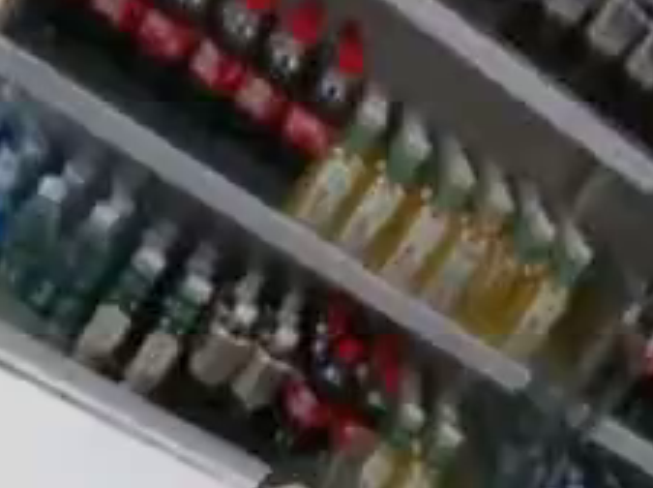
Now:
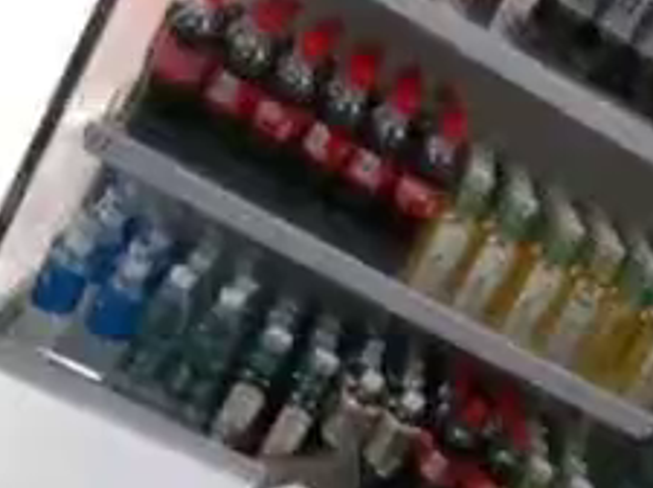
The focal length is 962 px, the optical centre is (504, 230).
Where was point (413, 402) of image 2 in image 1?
[286, 337]
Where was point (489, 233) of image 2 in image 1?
[377, 174]
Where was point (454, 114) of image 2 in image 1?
[353, 49]
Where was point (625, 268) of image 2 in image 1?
[513, 222]
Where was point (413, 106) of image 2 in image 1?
[311, 36]
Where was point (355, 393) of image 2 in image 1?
[226, 324]
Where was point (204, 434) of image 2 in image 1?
[67, 354]
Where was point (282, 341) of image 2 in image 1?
[155, 265]
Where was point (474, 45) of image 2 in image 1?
out of view
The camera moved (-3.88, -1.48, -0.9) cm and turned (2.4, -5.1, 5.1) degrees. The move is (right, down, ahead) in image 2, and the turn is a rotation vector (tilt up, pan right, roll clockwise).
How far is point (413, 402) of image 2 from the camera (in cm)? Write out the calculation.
In image 1: (286, 337)
Lens distortion: small
Corrected for the turn = (286, 337) rotated by (-2.4, 5.1, -5.1) degrees = (385, 391)
Disparity in x = 385 - 413 = -28 px
Pixels from centre = 385 - 504 = -119 px
Depth = (focal length * move right - pixels from centre * move ahead) / disparity = (962 * (-3.88) - (-119) * (-0.9)) / (-28) = (-3732.56 - 107.1) / (-28) = -3839.66 / (-28) = 137.1 cm
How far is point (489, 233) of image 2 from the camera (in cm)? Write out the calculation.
In image 1: (377, 174)
Lens distortion: small
Corrected for the turn = (377, 174) rotated by (-2.4, 5.1, -5.1) degrees = (461, 222)
Disparity in x = 461 - 489 = -28 px
Pixels from centre = 461 - 504 = -43 px
Depth = (focal length * move right - pixels from centre * move ahead) / disparity = (962 * (-3.88) - (-43) * (-0.9)) / (-28) = (-3732.56 - 38.7) / (-28) = -3771.26 / (-28) = 134.7 cm
